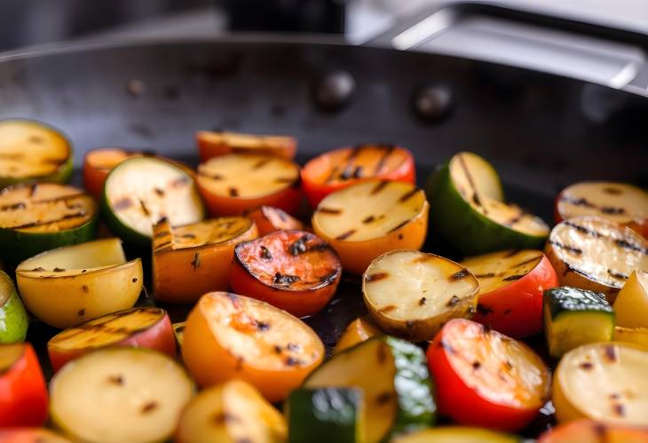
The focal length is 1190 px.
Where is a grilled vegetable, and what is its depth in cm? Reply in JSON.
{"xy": [249, 344], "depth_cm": 39.9}
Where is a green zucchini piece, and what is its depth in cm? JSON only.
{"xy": [478, 209], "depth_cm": 48.4}
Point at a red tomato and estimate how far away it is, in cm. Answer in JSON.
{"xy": [486, 376], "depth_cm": 39.5}
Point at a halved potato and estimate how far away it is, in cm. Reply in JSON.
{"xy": [79, 282], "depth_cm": 43.1}
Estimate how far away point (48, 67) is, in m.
0.583
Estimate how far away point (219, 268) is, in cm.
45.5
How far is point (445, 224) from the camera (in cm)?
48.5
